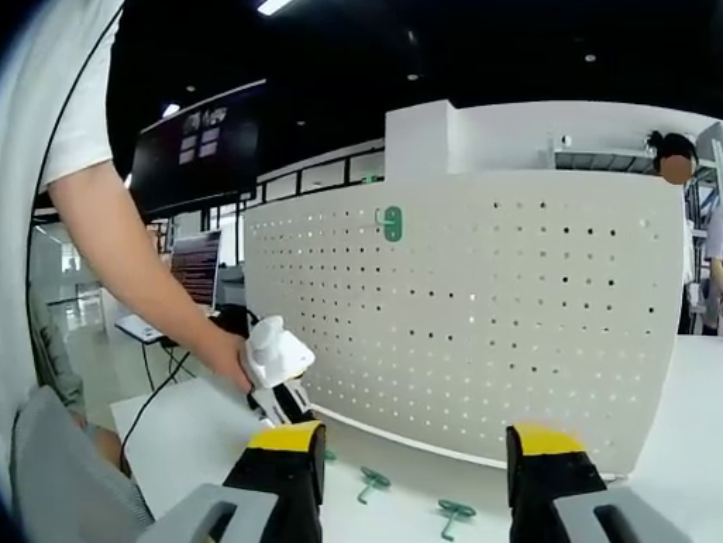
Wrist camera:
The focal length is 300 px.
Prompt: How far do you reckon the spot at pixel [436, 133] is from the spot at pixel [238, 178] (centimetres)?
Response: 248.0 cm

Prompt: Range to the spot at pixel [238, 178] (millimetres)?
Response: 708 mm

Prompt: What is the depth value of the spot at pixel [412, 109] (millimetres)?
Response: 2815 mm

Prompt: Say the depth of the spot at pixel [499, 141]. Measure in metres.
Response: 2.497 m

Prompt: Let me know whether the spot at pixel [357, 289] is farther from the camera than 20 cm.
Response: yep

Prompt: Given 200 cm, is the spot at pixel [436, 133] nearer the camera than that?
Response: nope

